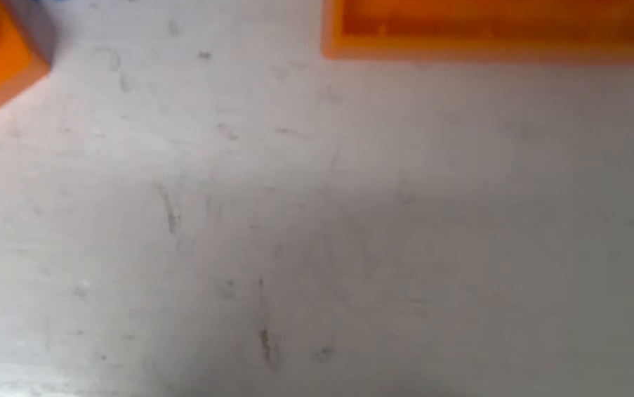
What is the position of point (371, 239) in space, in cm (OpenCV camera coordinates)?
(0.9, 0.8, 9.4)

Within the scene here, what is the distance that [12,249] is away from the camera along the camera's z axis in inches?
3.12

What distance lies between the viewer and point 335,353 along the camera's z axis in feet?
0.31

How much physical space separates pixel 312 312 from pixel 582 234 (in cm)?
5.3

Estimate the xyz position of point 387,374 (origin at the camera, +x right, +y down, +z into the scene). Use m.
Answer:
(0.013, 0.033, 0.096)

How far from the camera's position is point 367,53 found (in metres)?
0.08

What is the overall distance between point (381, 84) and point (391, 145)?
1.0 centimetres

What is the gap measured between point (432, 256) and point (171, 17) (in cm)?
6.4

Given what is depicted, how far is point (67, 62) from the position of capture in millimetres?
81

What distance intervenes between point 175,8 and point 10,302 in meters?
0.06

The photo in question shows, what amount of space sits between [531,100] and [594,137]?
0.01 m

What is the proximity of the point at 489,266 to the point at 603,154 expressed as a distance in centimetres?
2.8

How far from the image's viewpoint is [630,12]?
0.299 ft

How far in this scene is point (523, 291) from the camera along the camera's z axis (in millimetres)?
100

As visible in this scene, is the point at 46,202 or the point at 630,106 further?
the point at 630,106

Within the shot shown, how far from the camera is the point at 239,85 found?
0.287 feet

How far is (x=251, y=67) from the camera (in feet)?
0.29

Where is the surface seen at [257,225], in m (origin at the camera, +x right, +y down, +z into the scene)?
(-0.012, 0.005, 0.089)

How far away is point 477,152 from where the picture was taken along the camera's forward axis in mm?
97

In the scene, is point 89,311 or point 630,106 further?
point 630,106
